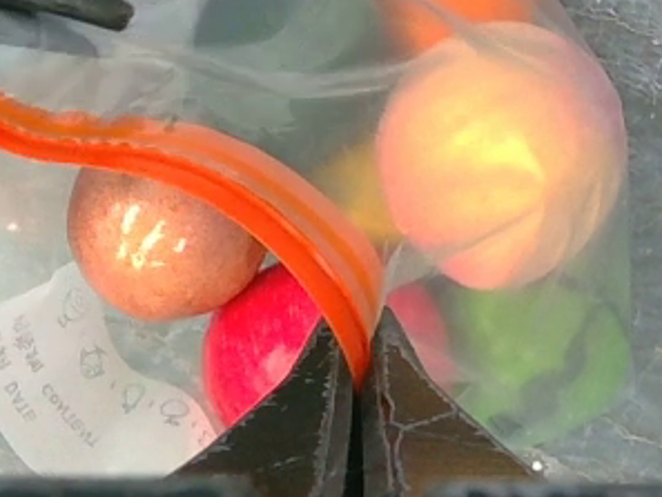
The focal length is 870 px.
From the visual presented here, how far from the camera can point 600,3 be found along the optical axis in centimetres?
35.2

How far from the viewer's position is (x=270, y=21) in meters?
0.356

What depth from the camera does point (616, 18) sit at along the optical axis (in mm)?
353

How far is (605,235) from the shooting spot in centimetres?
36.3

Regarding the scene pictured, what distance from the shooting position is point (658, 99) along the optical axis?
35.8 centimetres

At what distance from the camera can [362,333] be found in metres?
0.130

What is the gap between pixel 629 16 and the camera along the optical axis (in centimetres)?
35.3

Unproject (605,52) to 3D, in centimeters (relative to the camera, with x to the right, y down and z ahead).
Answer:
(11.5, -8.2, 35.6)

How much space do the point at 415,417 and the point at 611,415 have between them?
0.312 metres

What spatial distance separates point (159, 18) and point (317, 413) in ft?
0.959

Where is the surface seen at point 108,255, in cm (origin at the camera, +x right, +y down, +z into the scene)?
(-5.9, 0.2, 23.5)

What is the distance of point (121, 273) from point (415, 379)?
144mm

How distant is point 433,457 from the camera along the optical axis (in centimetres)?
8.5

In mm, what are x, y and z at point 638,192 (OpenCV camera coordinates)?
(131, -24, 365)

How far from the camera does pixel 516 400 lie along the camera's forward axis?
37.4cm

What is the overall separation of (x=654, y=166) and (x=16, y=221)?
0.900 ft
